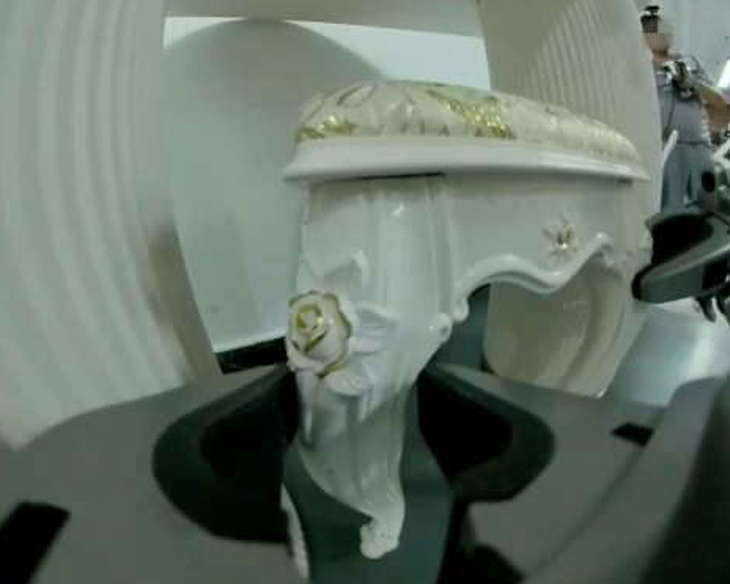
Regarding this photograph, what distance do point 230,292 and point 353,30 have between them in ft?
1.976

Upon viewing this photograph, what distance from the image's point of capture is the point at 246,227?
0.388 metres

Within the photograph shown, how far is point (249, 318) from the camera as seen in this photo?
0.451 m

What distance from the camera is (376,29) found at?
333 mm

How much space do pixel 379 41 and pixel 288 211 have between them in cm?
44.4

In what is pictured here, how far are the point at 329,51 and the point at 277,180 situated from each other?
0.292 m

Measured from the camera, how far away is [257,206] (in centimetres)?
38.4

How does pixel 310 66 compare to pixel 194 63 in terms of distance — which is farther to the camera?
pixel 310 66

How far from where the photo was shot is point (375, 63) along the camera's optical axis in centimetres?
37.1

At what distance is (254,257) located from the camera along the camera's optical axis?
1.358 ft

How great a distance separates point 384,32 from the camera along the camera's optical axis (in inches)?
13.52

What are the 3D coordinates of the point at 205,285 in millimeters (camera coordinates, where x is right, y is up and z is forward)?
(-290, 3, 386)

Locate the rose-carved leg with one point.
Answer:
(354, 381)

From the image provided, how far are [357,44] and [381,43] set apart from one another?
0.065 metres

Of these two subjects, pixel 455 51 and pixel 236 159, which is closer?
pixel 236 159

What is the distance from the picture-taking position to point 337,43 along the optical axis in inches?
12.54

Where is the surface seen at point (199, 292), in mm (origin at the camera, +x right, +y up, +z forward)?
(-302, -9, 384)

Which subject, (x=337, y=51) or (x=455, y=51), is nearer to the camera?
(x=337, y=51)
